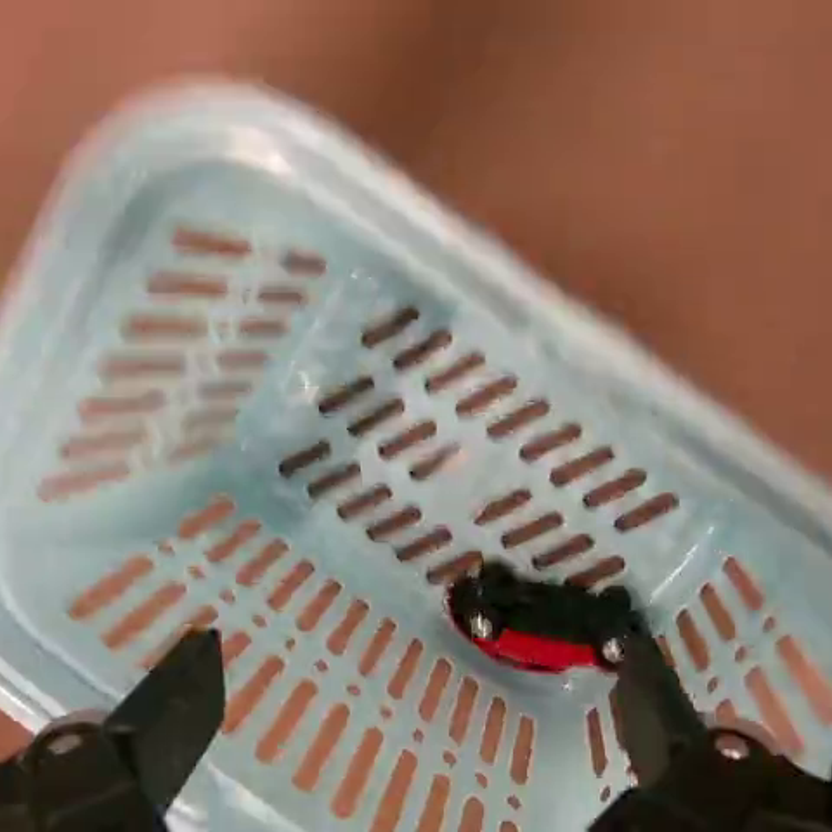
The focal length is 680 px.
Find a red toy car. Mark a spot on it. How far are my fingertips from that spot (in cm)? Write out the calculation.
Where the fingertips would meet: at (424, 643), depth ~ 15.6 cm
Red toy car: at (548, 628), depth ~ 37.1 cm
Ahead = object depth - fingertip depth = 37.1 - 15.6 = 21.5 cm
Right of the fingertips ~ 5.7 cm
Down from the fingertips ~ 6.1 cm
Straight-line distance = sqrt(ahead**2 + right**2 + down**2) = sqrt(21.5**2 + 5.7**2 + 6.1**2) = 23.1 cm
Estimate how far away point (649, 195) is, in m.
0.345
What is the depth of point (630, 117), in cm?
34.0
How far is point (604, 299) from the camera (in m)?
0.359
